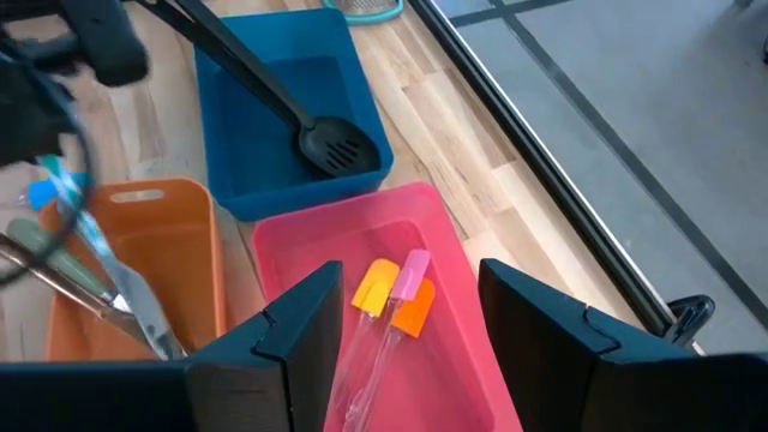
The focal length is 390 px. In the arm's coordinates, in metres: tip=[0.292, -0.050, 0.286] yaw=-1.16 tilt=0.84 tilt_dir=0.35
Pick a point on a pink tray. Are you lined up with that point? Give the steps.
Pink tray: at (456, 259)
Where the gripper would land if lowered vertically: (375, 375)
Gap right in the picture ≈ 0.078 m
Gap up in the picture ≈ 0.102 m
Picture right, in the arm's axes = (cos(yaw), sin(yaw)) = (cos(-1.16), sin(-1.16)) = (0.399, -0.917)
Picture up, in the arm's axes = (-sin(yaw), cos(yaw)) = (0.917, 0.399)
Move = gap right × picture right + gap up × picture up = 0.078 × (0.399, -0.917) + 0.102 × (0.917, 0.399) = (0.125, -0.031) m
New position = tip + move = (0.292, -0.050) + (0.125, -0.031) = (0.417, -0.081) m
Distance to move = √(0.125² + (-0.031)²) = 0.129 m
Lined up (within 0.02 m)? 0.129 ≥ 0.02, so no
